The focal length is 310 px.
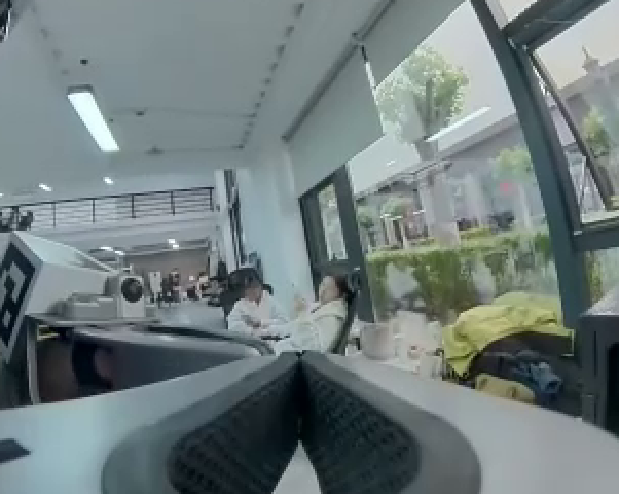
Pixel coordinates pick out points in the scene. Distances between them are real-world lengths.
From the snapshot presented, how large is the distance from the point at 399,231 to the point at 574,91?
138.4cm

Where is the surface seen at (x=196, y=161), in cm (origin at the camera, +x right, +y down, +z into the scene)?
(-148.4, -109.3, 378.9)

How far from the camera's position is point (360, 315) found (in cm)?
246.2

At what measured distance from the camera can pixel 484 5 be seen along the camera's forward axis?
0.982m

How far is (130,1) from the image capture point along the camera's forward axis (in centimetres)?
139.1

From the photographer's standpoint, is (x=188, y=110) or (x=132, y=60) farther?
(x=188, y=110)

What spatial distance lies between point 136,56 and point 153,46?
7.16 inches

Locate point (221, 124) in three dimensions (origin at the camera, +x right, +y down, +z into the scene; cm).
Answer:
(-104.6, -142.6, 337.0)

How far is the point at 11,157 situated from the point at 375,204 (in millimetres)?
4171

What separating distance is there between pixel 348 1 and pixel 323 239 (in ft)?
7.201

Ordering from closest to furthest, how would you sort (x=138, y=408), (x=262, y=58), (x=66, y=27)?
(x=138, y=408), (x=66, y=27), (x=262, y=58)

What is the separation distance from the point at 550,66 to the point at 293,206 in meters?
2.701

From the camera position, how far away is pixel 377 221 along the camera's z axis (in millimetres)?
2342

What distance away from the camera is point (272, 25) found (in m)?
1.945

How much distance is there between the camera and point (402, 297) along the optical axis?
223.2 cm

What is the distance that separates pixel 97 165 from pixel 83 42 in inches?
84.05

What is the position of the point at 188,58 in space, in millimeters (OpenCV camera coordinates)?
(-986, -1499, 2107)

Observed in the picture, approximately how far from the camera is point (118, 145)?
2.661m

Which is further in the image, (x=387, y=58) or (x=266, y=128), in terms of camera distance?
(x=266, y=128)

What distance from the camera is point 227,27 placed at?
6.130 feet

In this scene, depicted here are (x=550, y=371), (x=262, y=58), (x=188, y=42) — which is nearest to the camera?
(x=550, y=371)

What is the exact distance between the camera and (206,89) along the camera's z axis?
2607 mm

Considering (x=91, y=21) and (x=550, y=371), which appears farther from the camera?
(x=91, y=21)
